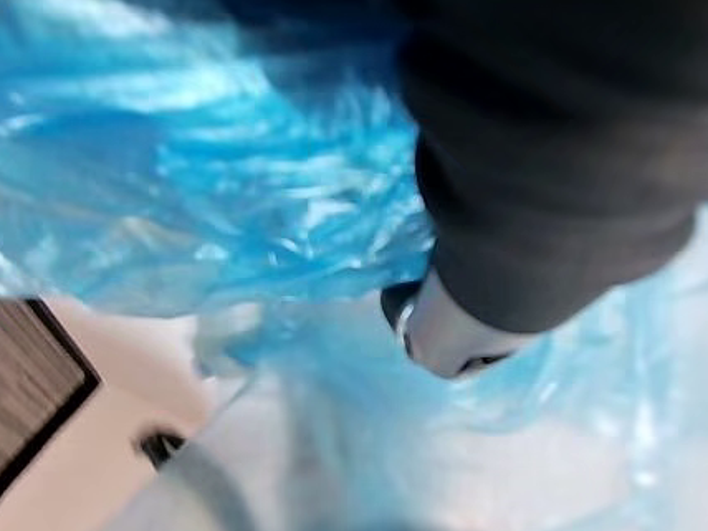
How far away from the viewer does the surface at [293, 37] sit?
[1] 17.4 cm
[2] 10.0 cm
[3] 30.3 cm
2
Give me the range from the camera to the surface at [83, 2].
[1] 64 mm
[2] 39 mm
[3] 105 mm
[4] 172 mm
3
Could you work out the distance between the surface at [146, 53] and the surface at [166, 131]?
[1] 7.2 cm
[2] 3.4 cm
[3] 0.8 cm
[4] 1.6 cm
2
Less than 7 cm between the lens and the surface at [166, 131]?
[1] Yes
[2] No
2
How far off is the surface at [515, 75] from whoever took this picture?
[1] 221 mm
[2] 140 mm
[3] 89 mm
3
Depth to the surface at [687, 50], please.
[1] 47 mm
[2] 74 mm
2
